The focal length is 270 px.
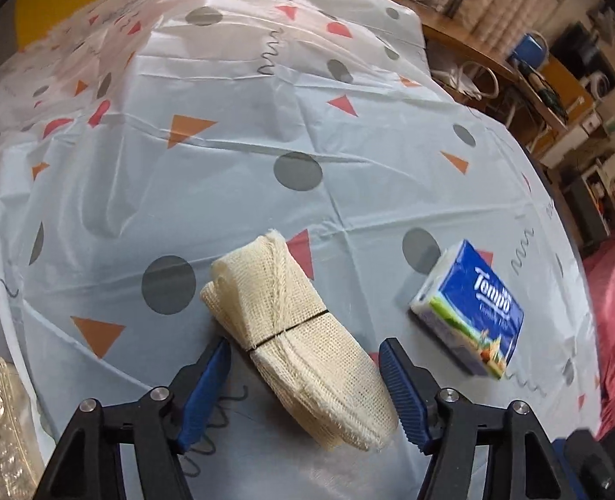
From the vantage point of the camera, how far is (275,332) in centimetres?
9.9

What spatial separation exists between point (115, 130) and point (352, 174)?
0.516ft

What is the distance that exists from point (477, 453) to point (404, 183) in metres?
0.203

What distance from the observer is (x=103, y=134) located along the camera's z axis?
0.116 m

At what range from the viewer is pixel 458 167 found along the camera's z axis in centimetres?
20.6

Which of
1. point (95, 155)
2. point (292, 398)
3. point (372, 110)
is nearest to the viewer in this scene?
point (292, 398)

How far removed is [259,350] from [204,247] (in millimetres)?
67

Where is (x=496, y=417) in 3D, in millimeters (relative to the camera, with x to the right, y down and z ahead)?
(62, 53, 57)

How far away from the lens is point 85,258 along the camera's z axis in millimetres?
112

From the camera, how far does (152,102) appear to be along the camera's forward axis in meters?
0.133

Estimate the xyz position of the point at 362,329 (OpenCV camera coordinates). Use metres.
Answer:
(0.030, 0.042, 0.135)

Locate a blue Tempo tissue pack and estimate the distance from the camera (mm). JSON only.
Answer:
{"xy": [468, 309], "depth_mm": 122}

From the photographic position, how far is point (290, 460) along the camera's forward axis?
0.101m

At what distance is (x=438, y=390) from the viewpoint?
7.3 centimetres

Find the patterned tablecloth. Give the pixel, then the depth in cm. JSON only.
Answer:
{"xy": [238, 193], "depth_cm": 14.9}

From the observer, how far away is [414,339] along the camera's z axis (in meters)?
0.138

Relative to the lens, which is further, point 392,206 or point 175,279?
point 392,206

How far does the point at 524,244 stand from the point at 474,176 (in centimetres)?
8.2

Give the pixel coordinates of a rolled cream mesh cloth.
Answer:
(297, 339)

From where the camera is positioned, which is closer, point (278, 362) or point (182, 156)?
point (278, 362)
